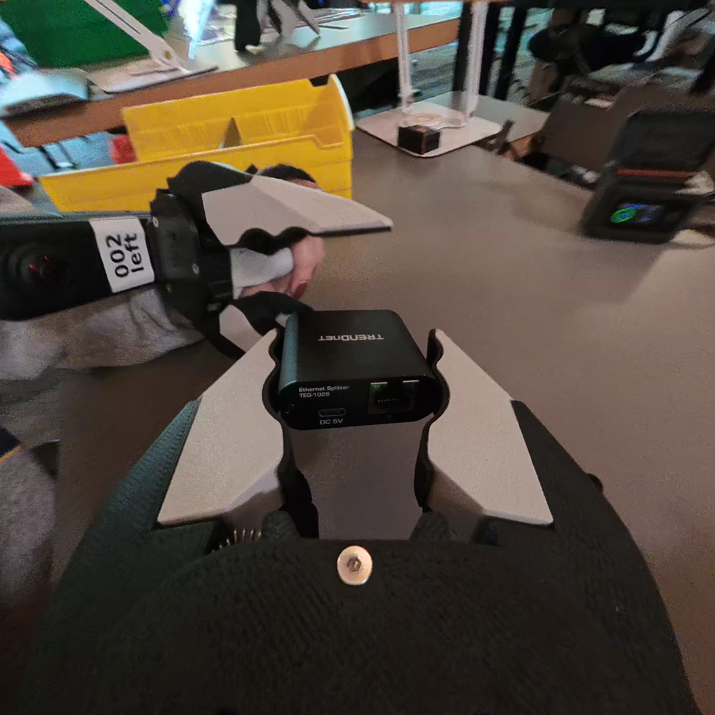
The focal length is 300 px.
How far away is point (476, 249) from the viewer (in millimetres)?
314

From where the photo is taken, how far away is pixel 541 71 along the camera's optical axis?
193.6cm

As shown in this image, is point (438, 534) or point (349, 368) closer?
point (438, 534)

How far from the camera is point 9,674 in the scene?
14.8cm

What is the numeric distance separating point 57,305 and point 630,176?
44.0 centimetres

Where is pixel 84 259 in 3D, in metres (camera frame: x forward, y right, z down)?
(0.154, -0.140, -0.050)

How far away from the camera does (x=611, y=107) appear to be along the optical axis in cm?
40.1

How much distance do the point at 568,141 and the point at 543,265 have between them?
30.8cm

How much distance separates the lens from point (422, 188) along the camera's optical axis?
402 mm

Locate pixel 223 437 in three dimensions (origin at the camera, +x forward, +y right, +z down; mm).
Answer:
(79, -35, 21)

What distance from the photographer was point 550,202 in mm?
353

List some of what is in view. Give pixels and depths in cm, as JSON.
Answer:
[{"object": "switch", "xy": [348, 371], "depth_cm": 10.0}, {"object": "small dark cube", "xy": [418, 139], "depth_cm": 44.4}, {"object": "lit screen", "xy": [638, 213], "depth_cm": 27.6}, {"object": "grey table", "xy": [522, 329], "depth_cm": 24.7}, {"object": "grey sleeve", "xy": [116, 333], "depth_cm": 23.9}, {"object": "yellow bin", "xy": [240, 155], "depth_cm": 27.0}]

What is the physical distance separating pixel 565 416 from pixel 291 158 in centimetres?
31.1

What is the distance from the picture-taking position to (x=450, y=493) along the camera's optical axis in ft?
0.220

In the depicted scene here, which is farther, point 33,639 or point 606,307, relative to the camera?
point 606,307

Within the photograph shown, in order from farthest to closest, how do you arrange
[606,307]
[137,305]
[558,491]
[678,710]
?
[606,307] > [137,305] > [558,491] > [678,710]

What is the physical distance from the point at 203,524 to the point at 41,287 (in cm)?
15.4

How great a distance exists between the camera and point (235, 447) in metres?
0.076
